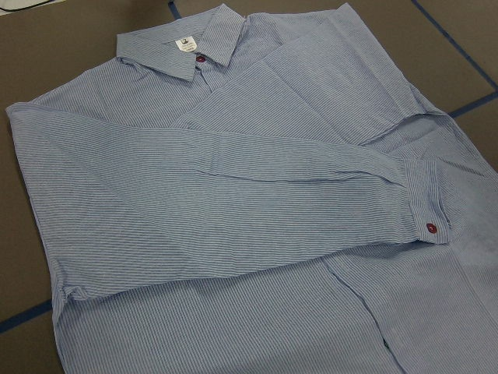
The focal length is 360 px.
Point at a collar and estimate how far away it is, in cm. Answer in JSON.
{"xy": [149, 47], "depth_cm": 49.3}
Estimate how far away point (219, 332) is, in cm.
35.0
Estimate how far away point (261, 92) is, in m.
0.488
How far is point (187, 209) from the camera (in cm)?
40.0
